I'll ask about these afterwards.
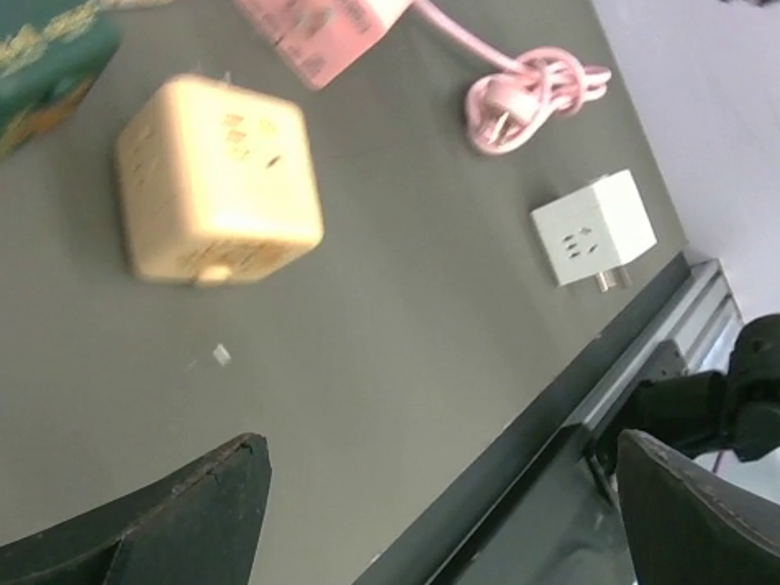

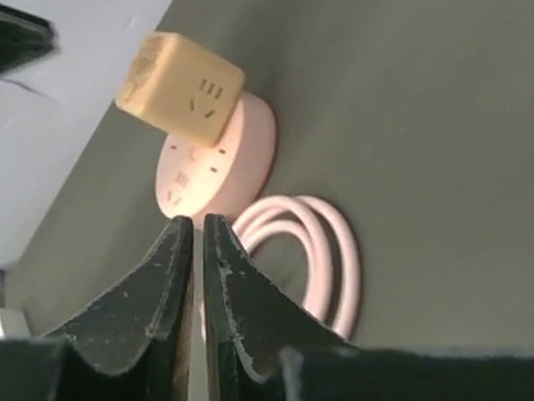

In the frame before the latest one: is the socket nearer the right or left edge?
right
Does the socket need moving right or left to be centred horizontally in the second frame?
right
